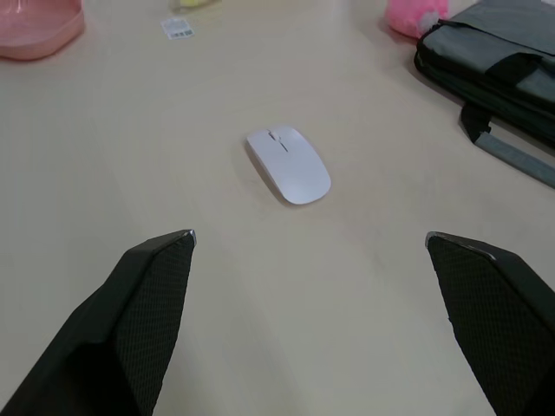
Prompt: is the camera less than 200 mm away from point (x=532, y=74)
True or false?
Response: False

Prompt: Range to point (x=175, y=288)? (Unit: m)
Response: Roughly 0.086 m from the viewpoint.

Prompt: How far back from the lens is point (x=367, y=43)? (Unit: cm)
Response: I'd estimate 51.7 cm.

